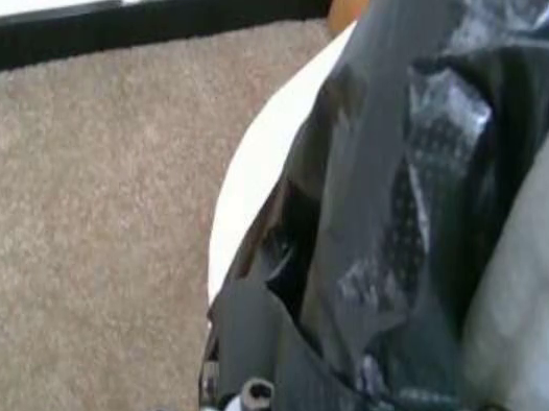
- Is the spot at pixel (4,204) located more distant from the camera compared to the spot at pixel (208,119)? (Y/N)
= N.
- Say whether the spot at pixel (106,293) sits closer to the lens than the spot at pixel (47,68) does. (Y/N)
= Y.
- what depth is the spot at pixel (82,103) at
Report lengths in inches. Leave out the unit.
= 22.1
